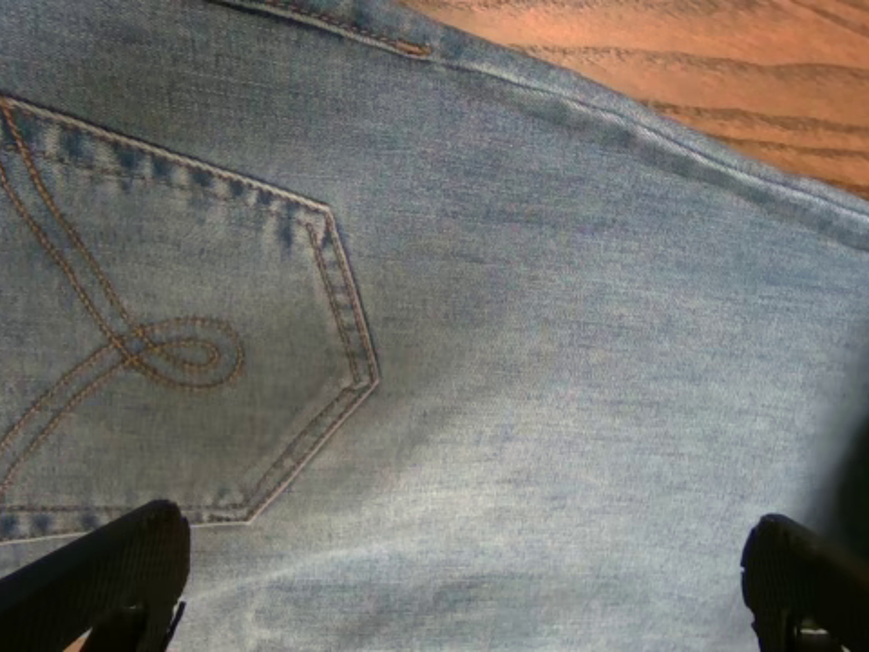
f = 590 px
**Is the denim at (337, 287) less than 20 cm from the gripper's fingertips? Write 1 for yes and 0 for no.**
1

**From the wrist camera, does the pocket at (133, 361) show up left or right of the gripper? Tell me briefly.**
Left, as far as I can tell.

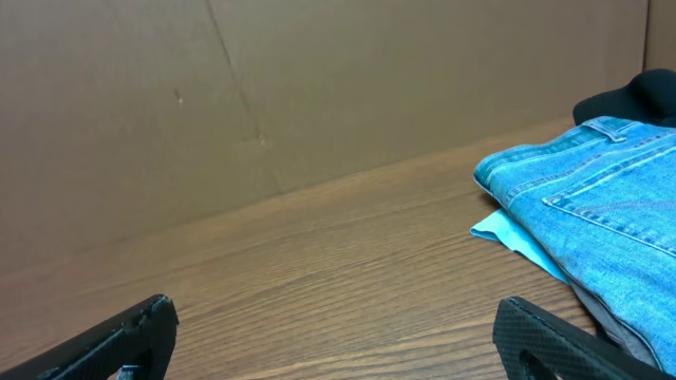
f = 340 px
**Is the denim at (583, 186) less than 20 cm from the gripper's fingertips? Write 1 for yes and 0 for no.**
0

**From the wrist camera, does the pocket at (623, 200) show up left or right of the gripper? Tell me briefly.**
Right, as far as I can tell.

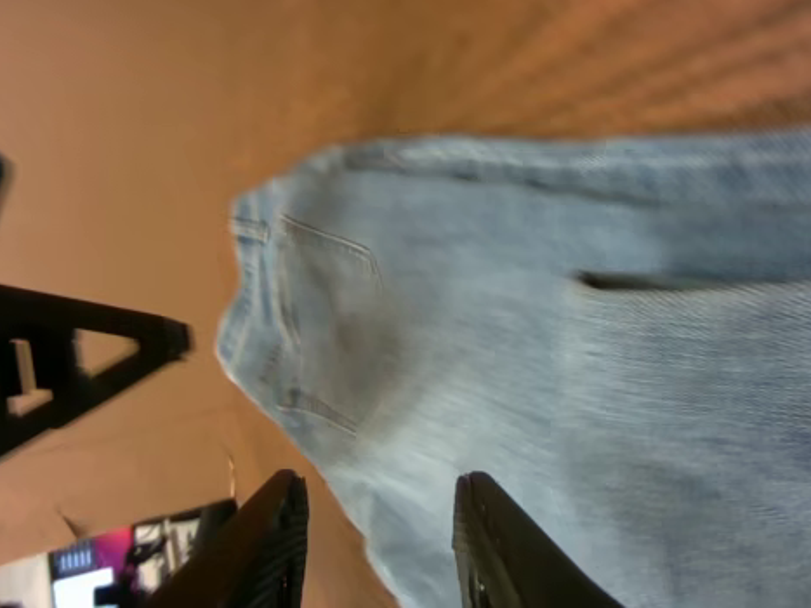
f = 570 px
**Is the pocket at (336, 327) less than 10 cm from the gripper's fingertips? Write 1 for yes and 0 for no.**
0

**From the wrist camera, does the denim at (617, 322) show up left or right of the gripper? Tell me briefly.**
Right, as far as I can tell.

